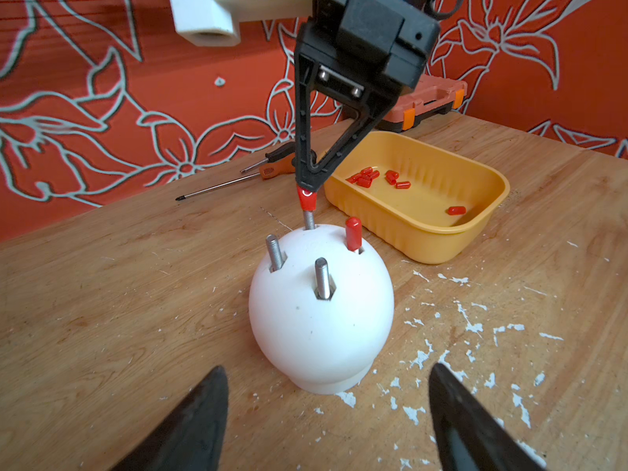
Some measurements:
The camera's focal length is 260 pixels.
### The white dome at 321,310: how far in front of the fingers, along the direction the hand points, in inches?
Approx. 2.7 in.

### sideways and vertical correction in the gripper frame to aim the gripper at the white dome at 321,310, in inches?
Left: 0.1 in / down: 1.4 in.

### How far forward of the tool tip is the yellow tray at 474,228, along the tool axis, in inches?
Approx. 8.0 in.

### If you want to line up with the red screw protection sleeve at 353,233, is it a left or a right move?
Right.

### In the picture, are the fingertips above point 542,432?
Yes.

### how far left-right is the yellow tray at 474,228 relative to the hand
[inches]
Right: 6.6 in.

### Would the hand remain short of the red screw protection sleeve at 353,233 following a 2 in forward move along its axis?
Yes.

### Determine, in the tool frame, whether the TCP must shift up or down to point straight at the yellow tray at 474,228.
Down.

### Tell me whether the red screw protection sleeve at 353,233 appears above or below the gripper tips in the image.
Above.

